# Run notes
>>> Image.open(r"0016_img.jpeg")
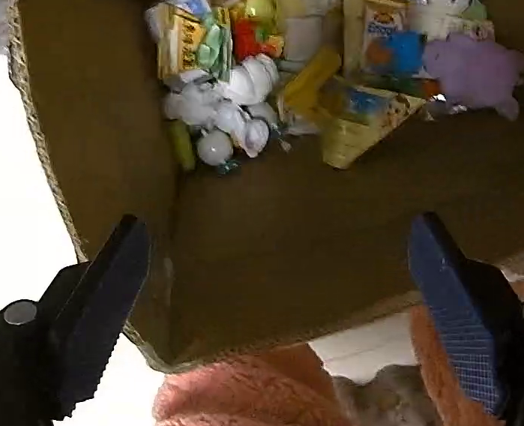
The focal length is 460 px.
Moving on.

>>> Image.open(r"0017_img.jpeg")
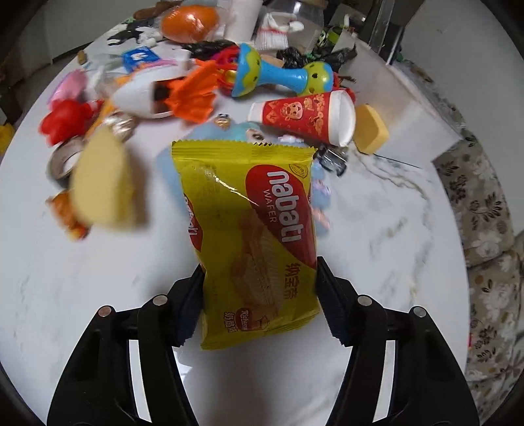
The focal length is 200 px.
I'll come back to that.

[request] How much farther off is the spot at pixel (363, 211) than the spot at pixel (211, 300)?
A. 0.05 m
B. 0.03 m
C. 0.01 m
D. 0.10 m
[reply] D. 0.10 m
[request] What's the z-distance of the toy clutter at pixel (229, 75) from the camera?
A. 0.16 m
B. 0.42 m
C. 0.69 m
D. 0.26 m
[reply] A. 0.16 m
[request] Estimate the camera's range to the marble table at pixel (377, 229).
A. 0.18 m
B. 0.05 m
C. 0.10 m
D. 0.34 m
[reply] A. 0.18 m
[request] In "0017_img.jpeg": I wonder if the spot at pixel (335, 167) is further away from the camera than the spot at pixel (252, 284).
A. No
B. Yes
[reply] B. Yes
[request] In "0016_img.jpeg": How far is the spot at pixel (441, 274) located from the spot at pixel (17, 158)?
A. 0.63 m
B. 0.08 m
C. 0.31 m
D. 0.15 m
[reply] A. 0.63 m
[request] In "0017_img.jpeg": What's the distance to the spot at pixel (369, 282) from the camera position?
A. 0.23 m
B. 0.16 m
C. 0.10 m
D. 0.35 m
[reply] B. 0.16 m
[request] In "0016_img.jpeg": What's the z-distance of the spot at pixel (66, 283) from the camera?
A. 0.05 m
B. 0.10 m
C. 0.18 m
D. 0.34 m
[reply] B. 0.10 m
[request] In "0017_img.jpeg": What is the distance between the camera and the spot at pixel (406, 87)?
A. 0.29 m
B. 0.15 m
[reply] B. 0.15 m
